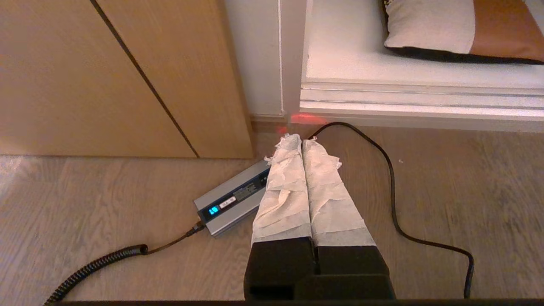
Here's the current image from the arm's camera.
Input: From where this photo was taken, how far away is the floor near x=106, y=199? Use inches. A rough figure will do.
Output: 30 in.
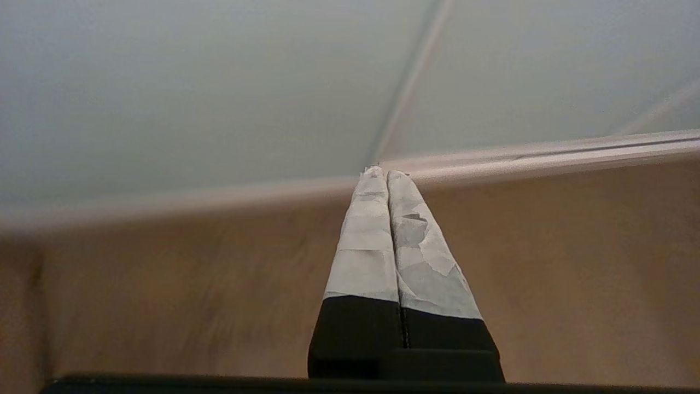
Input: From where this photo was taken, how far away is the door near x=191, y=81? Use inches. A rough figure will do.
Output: 17 in.
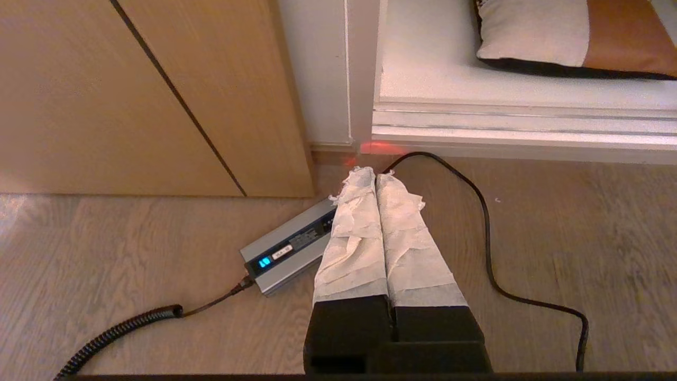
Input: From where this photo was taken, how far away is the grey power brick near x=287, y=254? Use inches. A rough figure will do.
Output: 27 in.
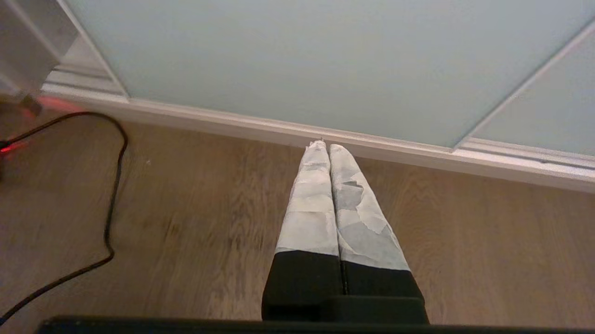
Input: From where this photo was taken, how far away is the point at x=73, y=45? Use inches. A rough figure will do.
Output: 31 in.
